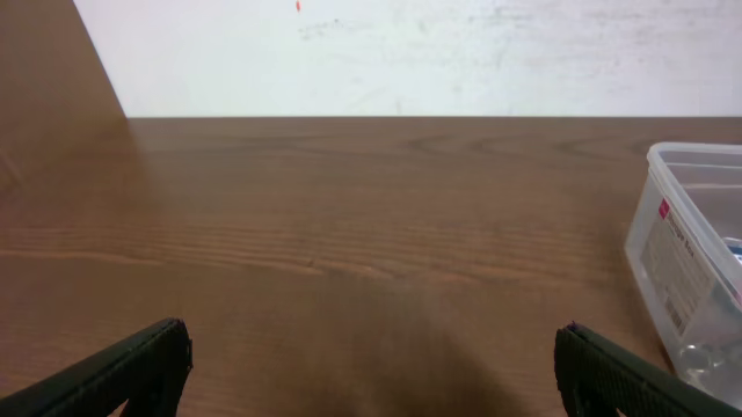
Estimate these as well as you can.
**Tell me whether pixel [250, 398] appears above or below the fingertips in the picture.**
Below.

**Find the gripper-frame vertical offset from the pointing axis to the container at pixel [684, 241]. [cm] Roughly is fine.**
4 cm down.

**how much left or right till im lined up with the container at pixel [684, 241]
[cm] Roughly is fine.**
19 cm right.

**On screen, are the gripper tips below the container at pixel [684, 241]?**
Yes.

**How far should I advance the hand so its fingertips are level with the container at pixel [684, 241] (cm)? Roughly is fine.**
12 cm.

